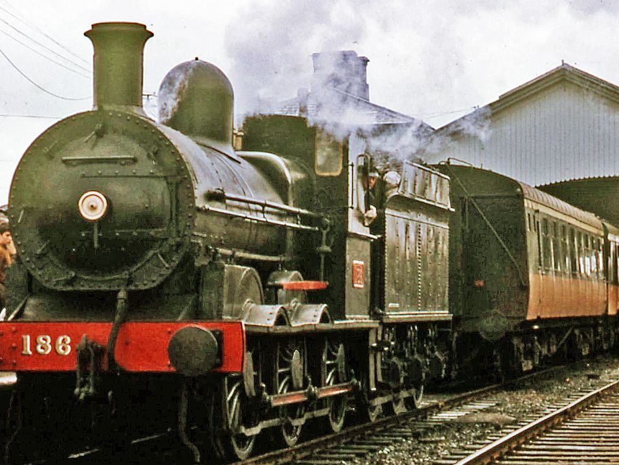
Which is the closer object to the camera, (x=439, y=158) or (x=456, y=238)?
(x=456, y=238)

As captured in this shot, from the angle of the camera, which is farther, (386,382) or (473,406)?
(473,406)

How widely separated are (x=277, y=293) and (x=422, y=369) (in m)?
4.15

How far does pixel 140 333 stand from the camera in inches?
351

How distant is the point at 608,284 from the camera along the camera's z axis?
2808cm

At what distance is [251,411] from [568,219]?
14.0 metres

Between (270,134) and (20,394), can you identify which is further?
(270,134)

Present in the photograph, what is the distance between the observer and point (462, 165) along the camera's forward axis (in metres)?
19.7

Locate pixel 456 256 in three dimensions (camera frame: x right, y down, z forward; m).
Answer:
(2.03, 0.32, 18.34)

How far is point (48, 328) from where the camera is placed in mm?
9043

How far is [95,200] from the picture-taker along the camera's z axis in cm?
927

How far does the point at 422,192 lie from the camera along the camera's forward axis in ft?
46.0

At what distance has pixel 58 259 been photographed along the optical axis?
31.4 feet

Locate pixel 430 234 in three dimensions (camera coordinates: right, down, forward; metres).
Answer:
(1.33, 0.02, 14.52)

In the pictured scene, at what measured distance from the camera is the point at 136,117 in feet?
30.7

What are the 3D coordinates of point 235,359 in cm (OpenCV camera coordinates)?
(-49, 84, 875)

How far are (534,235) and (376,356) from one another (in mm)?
7269

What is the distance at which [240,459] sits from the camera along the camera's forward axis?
384 inches

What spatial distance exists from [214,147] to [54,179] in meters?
1.43

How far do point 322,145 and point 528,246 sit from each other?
7755 millimetres

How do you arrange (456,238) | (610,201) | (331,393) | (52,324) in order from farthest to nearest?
1. (610,201)
2. (456,238)
3. (331,393)
4. (52,324)

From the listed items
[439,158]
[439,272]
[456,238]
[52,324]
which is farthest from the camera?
[439,158]

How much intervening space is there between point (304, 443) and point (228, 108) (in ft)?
9.27
